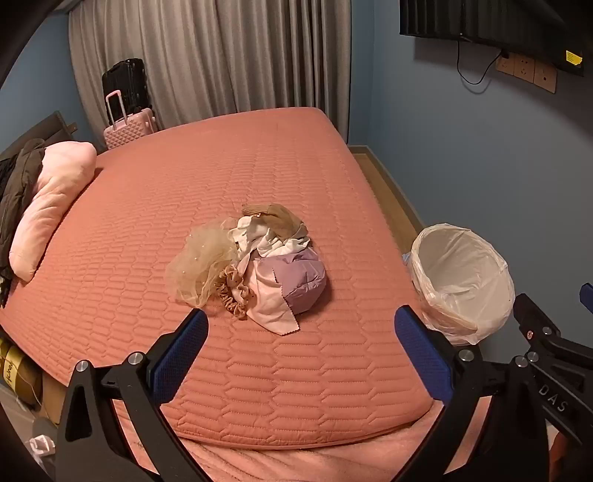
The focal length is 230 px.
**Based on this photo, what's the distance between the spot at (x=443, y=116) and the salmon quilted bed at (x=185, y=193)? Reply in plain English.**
Around 1.050 meters, point to point.

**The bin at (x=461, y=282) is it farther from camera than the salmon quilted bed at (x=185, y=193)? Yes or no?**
no

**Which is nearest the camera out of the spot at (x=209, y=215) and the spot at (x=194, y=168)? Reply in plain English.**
The spot at (x=209, y=215).

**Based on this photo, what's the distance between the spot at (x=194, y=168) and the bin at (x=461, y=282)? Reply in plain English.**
approx 0.868 meters

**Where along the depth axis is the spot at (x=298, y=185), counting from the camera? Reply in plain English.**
0.565 meters or so.

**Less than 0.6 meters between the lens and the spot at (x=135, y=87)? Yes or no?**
no

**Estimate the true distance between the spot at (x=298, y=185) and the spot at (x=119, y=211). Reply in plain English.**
The distance is about 0.571 meters.

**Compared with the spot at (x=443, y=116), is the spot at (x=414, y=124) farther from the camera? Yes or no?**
yes

